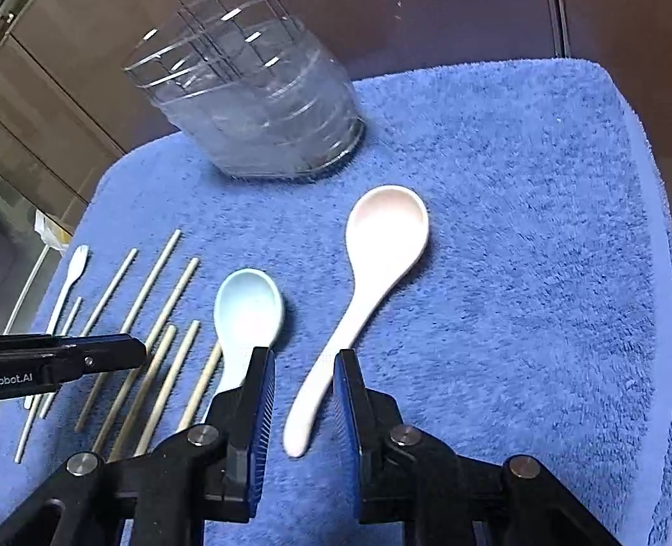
1. What distance is the point at (325, 359) from the camera at? Measure in centimetres.
19.1
2. What distance is the point at (393, 358) from the camera at? Measure in centimetres.
18.9
3. What distance is the point at (33, 394) from the camera at? Measure in centimetres.
14.0
